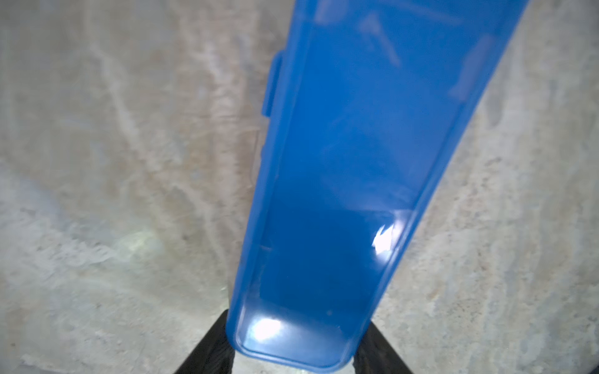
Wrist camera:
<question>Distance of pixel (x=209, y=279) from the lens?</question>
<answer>Roughly 3.6 inches.</answer>
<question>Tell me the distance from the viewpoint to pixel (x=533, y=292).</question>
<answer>That's 4.0 inches.</answer>
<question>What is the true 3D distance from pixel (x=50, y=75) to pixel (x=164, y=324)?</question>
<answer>The distance is about 3.9 inches.</answer>
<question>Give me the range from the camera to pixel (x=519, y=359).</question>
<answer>Approximately 4.6 inches.</answer>
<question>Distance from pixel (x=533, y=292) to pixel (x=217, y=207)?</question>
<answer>I get 6.0 inches.</answer>
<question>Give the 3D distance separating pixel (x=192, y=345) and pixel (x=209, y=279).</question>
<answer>That's roughly 1.6 inches.</answer>
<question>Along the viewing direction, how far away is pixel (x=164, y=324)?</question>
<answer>Its depth is about 3.9 inches.</answer>
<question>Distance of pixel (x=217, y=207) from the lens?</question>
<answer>That's 3.2 inches.</answer>
